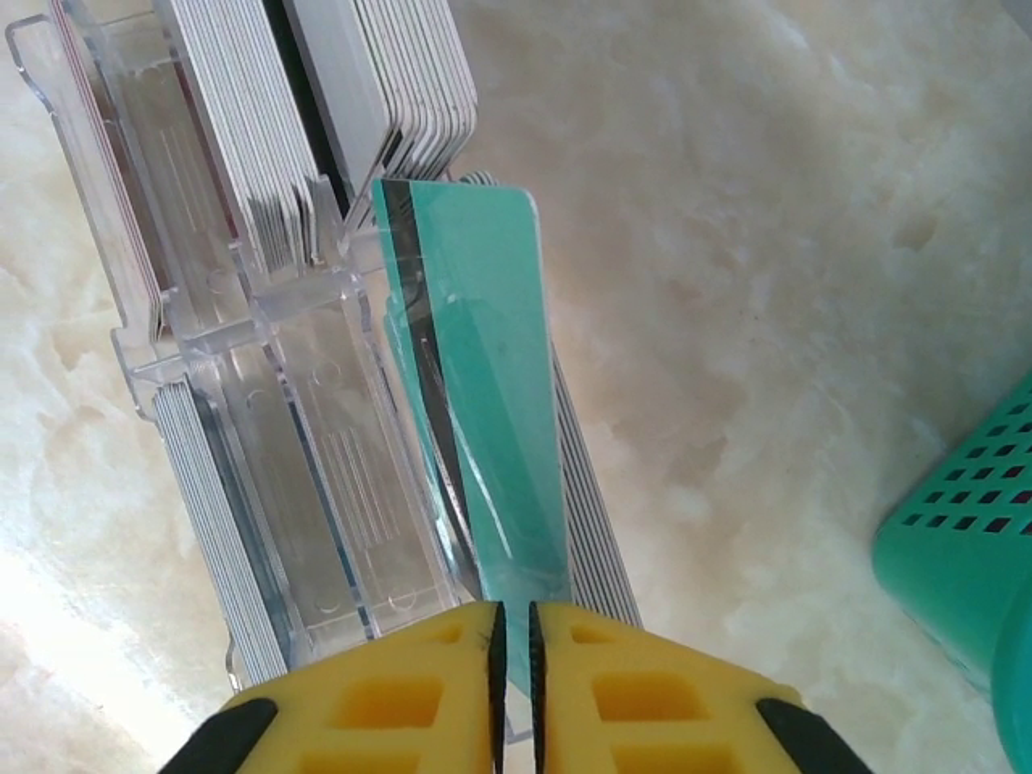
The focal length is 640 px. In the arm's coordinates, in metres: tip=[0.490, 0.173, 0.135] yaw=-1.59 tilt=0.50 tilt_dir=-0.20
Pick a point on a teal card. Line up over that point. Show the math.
Teal card: at (486, 405)
Where the gripper would land: (514, 614)
Error right in the picture ≈ -0.005 m
Error up in the picture ≈ 0.034 m
Picture right, in the arm's axes = (cos(yaw), sin(yaw)) = (cos(-1.59), sin(-1.59)) = (-0.019, -1.000)
Picture up, in the arm's axes = (-sin(yaw), cos(yaw)) = (1.000, -0.019)
Move = error right · picture right + error up · picture up = -0.005 · (-0.019, -1.000) + 0.034 · (1.000, -0.019) = (0.034, 0.004) m
Goal = tip + move = (0.490, 0.173) + (0.034, 0.004) = (0.524, 0.177) m
Distance to move = √(0.034² + 0.004²) = 0.034 m
Lined up before moving (within 0.02 m)? 0.034 ≥ 0.02, so no
